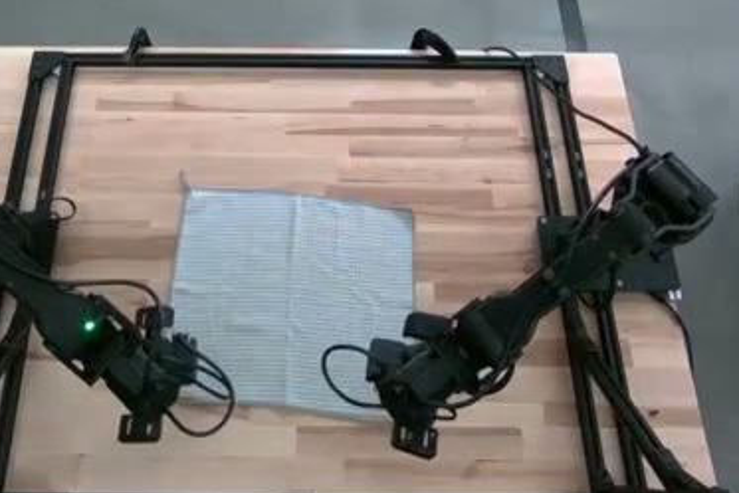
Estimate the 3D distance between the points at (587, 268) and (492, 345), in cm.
12.7
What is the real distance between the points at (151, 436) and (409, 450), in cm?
31.8
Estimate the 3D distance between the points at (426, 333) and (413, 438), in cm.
14.3
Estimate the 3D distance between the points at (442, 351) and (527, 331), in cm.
9.6
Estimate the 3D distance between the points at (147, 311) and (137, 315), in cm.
1.6
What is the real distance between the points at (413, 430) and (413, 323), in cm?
14.4
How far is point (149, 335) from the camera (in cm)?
87.4
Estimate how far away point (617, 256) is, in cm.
64.0
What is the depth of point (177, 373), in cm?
79.9
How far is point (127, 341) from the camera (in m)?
0.732
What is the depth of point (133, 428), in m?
0.798
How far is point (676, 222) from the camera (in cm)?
67.1
